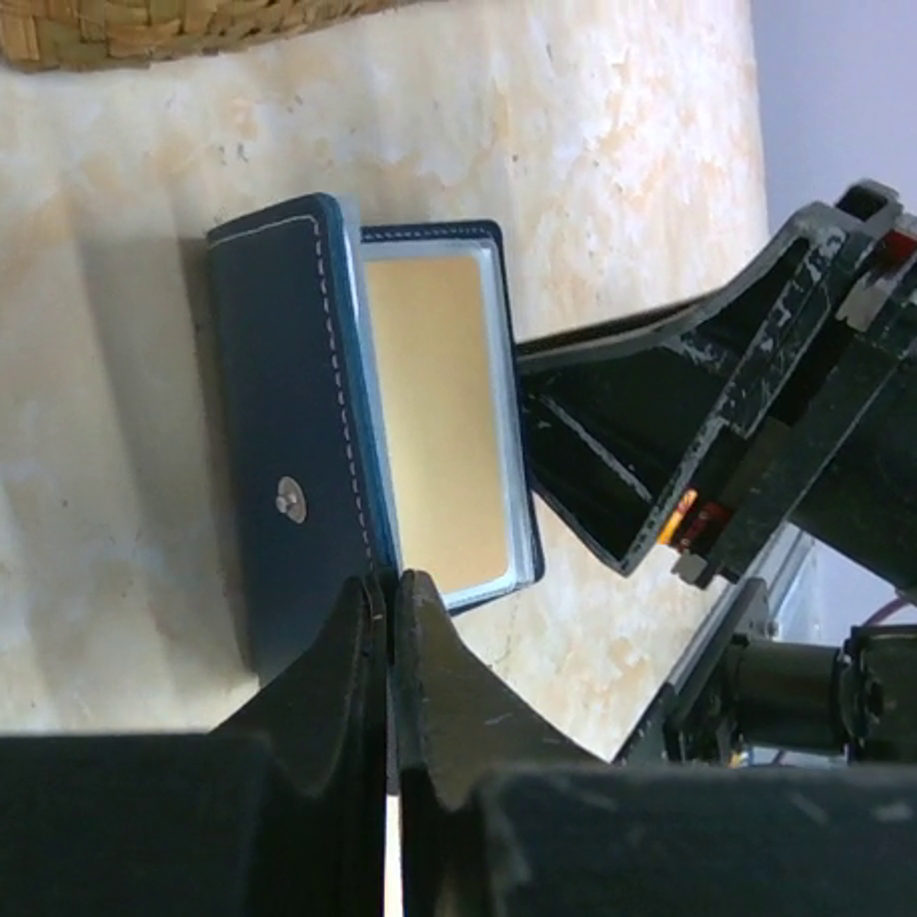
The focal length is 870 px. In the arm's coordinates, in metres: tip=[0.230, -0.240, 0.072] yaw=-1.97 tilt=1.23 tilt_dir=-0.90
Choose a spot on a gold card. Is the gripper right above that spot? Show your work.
Gold card: pixel (427, 299)
Going straight down, the gripper lands at: (161, 587)
Gap right in the image ~ 0.058 m
Gap up in the image ~ 0.072 m
Image right, in the arm's axes = (cos(yaw), sin(yaw)) = (cos(-1.97), sin(-1.97)) = (-0.389, -0.921)
Image up, in the arm's axes = (-sin(yaw), cos(yaw)) = (0.921, -0.389)
Move = gap right * image right + gap up * image up = 0.058 * (-0.389, -0.921) + 0.072 * (0.921, -0.389) = (0.044, -0.081) m
Goal = tip + move = (0.230, -0.240) + (0.044, -0.081) = (0.274, -0.321) m
Length of the move = sqrt(0.044**2 + (-0.081)**2) = 0.092 m
Lined up (within 0.02 m)? 0.092 >= 0.02, so no
